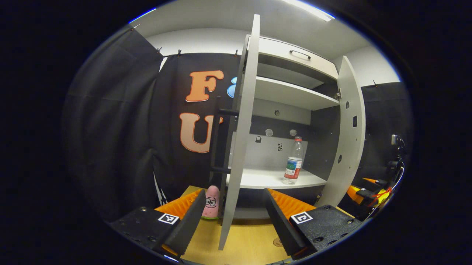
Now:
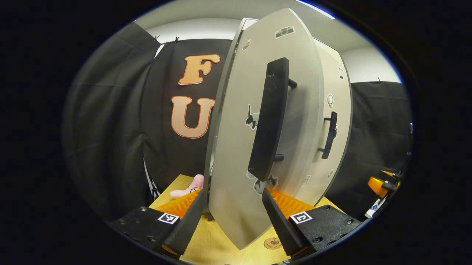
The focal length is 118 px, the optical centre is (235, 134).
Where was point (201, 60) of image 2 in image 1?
[206, 77]
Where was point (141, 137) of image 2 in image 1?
[151, 152]
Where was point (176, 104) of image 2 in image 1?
[184, 121]
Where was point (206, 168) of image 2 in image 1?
[223, 179]
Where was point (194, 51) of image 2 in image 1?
[198, 66]
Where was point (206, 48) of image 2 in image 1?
[209, 63]
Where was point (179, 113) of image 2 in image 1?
[187, 129]
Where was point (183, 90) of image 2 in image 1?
[190, 107]
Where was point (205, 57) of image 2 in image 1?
[209, 74]
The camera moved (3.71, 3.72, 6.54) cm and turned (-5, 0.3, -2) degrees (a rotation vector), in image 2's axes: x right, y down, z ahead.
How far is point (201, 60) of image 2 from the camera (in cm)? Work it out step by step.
Match in image 1: (206, 77)
Lens distortion: too large to triangulate
Estimated depth ≈ 67.8 cm
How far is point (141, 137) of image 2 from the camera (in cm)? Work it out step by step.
Match in image 1: (151, 152)
Lens distortion: too large to triangulate
Estimated depth ≈ 64.5 cm
